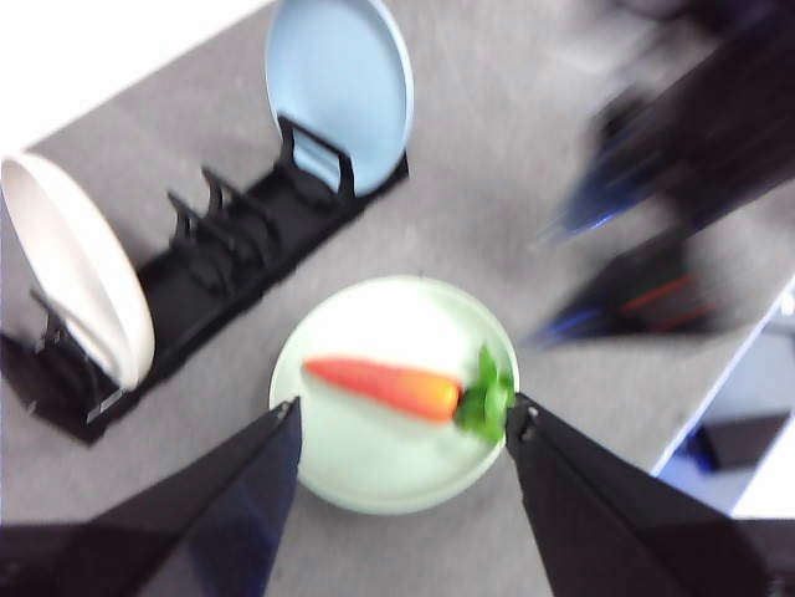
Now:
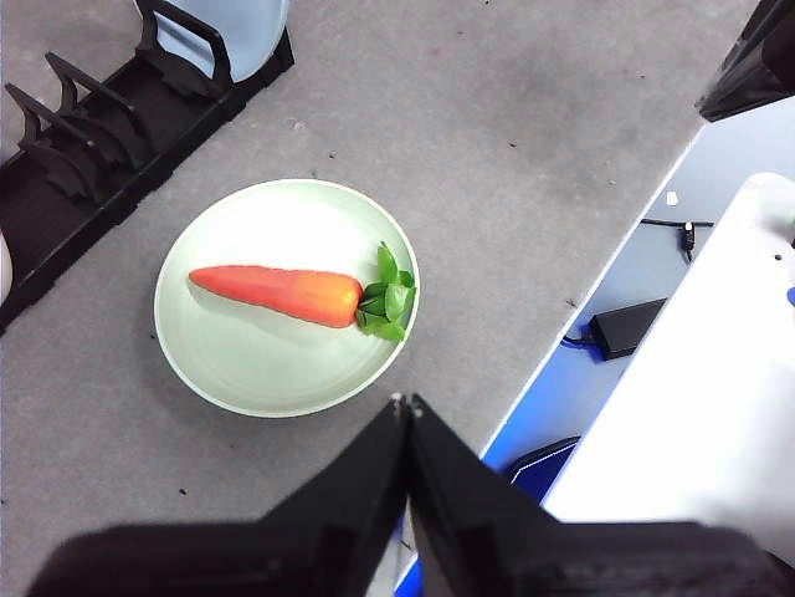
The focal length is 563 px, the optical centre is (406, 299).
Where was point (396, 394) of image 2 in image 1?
[491, 499]
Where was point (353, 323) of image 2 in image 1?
[452, 422]
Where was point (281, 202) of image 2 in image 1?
[390, 300]
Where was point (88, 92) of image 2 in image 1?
[232, 200]
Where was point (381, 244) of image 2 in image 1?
[483, 346]
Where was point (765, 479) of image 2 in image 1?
out of view
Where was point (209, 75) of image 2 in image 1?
[335, 188]
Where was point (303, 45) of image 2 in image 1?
[419, 160]
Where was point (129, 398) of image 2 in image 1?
hidden
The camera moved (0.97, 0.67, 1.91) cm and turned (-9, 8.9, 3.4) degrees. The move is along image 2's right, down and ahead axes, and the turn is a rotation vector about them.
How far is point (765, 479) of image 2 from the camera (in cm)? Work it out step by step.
Same point in image 1: out of view, so can't triangulate
Estimated depth ≈ 38.4 cm
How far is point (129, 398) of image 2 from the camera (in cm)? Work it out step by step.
Same point in image 1: hidden, so can't triangulate
Estimated depth ≈ 43.3 cm
